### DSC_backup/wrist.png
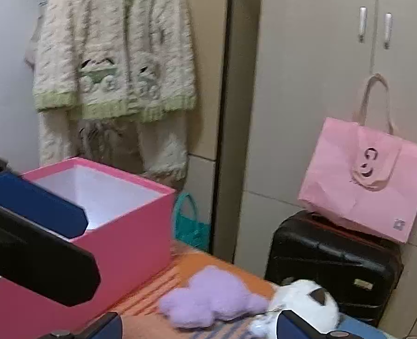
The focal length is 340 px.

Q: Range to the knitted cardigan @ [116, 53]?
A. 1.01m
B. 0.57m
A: A
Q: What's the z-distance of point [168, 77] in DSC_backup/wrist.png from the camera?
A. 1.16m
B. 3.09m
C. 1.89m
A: A
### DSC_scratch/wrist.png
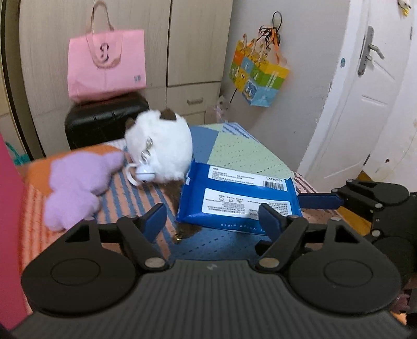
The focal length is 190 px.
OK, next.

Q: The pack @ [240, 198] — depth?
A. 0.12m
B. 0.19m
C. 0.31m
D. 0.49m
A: B
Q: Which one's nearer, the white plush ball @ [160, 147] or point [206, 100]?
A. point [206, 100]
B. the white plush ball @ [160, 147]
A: B
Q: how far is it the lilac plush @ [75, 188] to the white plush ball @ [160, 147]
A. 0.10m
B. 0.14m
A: A
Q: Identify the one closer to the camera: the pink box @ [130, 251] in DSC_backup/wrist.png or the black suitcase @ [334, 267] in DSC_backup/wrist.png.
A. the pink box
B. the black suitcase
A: A
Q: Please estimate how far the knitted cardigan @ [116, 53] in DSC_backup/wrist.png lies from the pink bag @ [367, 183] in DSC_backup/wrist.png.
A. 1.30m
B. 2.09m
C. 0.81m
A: C
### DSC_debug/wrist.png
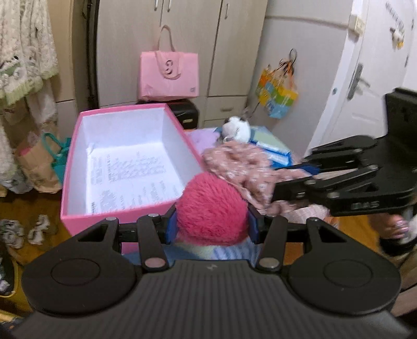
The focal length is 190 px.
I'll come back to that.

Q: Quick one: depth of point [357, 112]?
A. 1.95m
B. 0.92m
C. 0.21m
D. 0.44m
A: B
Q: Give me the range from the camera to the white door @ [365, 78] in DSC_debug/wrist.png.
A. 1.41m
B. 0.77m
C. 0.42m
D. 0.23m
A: B
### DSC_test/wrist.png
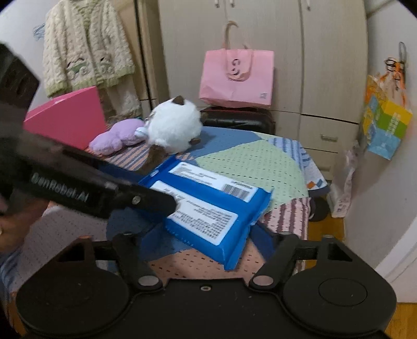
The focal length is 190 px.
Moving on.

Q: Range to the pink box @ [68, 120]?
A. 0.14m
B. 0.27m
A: B
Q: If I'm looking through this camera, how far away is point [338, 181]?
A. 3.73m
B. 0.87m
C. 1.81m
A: B
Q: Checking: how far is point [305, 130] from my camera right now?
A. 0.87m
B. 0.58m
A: A
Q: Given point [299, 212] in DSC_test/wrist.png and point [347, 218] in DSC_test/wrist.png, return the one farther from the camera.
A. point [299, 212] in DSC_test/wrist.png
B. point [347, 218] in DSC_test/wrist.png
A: B
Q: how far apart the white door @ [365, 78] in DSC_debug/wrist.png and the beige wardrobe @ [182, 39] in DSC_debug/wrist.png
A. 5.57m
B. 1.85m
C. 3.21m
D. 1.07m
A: D
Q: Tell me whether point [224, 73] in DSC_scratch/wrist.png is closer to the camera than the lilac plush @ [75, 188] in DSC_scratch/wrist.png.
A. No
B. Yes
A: A
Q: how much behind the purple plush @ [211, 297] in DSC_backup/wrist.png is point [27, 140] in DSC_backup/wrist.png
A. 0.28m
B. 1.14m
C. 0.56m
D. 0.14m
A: B
